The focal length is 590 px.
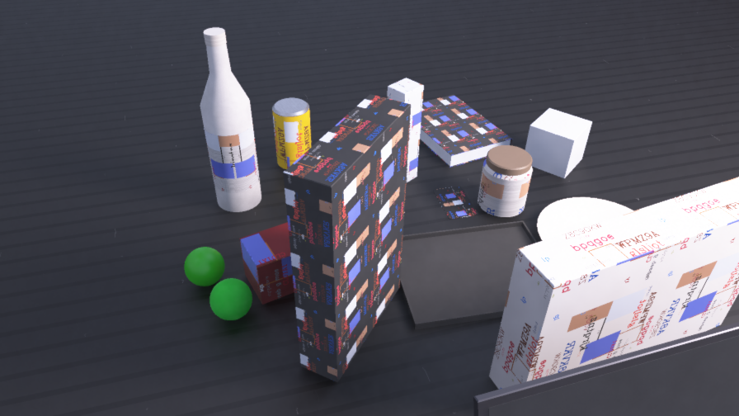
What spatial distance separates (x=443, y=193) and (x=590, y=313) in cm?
45.3

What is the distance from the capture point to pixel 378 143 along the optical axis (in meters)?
0.62

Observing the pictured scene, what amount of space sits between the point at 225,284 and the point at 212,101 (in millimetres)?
284

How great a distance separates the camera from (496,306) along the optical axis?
832mm

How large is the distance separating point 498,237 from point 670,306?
297 millimetres

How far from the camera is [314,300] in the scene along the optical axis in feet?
2.16

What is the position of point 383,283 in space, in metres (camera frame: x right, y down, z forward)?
(0.018, 0.101, 0.783)

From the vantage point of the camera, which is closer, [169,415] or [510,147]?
[169,415]

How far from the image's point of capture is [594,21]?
1742mm

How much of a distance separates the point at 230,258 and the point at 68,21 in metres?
1.19

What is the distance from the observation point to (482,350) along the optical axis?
0.77m

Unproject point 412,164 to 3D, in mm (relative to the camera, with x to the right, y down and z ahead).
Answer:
(78, -78, 1062)

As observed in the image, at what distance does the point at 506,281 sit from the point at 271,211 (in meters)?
0.41

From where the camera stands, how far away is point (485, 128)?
118.2 centimetres

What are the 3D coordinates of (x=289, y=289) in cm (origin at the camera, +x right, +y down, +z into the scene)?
(-11.6, 11.7, 84.3)

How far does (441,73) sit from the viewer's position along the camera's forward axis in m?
1.44

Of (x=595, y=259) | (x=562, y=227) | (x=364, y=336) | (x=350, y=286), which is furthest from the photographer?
(x=562, y=227)

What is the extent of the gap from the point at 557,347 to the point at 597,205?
0.43 meters

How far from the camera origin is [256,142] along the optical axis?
3.870 feet

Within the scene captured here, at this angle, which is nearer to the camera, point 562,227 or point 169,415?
point 169,415

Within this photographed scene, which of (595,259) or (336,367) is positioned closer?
(595,259)

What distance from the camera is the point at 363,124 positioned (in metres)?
0.64

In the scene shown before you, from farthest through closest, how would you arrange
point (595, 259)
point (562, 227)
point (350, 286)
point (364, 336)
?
point (562, 227) > point (364, 336) > point (350, 286) > point (595, 259)
